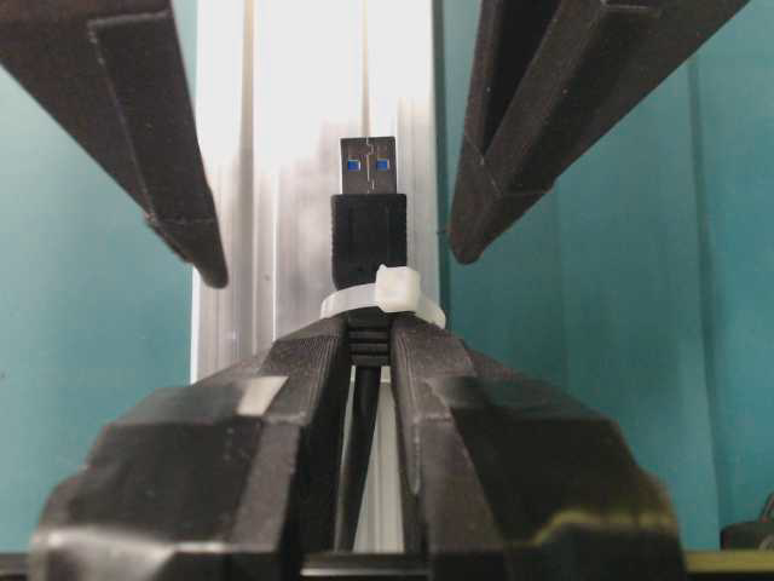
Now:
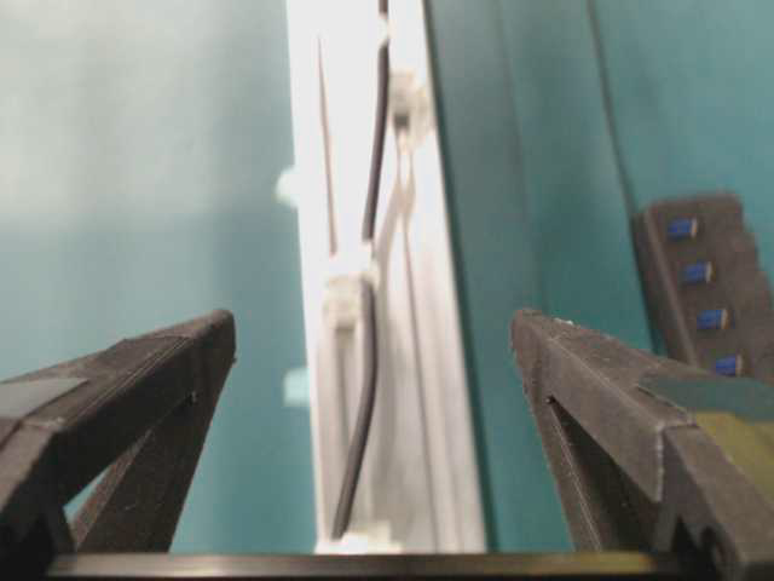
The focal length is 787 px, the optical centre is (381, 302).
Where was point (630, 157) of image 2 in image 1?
[731, 429]
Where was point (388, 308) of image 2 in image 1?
out of view
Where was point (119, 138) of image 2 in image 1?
out of view
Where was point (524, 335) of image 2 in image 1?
on the gripper
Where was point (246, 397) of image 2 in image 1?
out of view
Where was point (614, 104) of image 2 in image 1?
[717, 332]
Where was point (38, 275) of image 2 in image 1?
out of view
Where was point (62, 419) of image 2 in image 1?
on the gripper
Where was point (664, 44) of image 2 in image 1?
out of view
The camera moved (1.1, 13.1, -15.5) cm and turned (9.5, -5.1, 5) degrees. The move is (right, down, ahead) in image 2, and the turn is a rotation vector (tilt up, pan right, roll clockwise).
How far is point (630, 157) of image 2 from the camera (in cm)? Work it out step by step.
In image 1: (731, 429)
Lens distortion: small
Without the rotation = (731, 429) rotated by (-9.5, 5.1, -5) degrees = (852, 540)
Shift in y = 540 - 157 = 383 px
Pixels from centre = 540 - 302 = 238 px
Depth = (focal length · move down - pixels from centre · move ahead) / shift = (787 · 13.1 - 238 · (-15.5)) / 383 = (10309.7 - (-3689)) / 383 = 13998.7 / 383 = 36.6 cm
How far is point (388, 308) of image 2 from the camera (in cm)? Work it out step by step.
In image 1: out of view, so can't triangulate
Depth by eye ≈ 30.6 cm
